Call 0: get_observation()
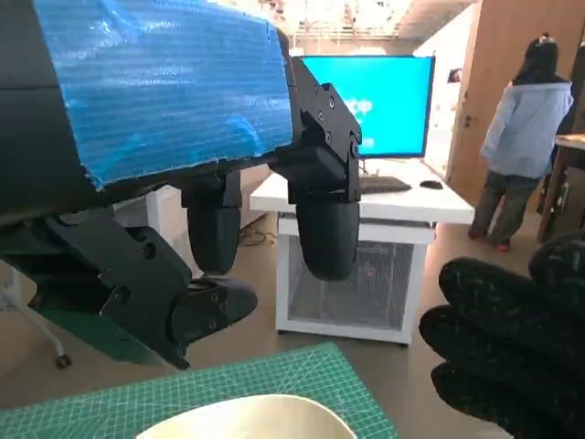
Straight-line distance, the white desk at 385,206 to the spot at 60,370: 1.37 metres.
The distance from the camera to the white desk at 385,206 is 1.15 metres.
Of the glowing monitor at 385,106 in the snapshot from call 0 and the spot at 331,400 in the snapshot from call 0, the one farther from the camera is the glowing monitor at 385,106 in the snapshot from call 0.
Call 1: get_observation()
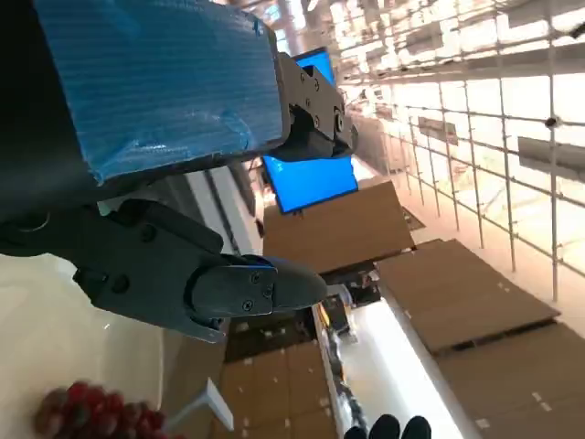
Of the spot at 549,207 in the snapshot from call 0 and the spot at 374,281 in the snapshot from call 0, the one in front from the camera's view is the spot at 374,281 in the snapshot from call 0.
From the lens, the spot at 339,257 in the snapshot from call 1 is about 3.58 metres away.
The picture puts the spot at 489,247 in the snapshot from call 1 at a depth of 3.67 metres.
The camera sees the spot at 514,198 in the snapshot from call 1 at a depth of 3.58 metres.
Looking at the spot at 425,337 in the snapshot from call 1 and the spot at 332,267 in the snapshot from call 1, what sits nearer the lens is the spot at 425,337 in the snapshot from call 1.
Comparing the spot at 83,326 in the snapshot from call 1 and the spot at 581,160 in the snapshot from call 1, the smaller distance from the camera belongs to the spot at 83,326 in the snapshot from call 1.
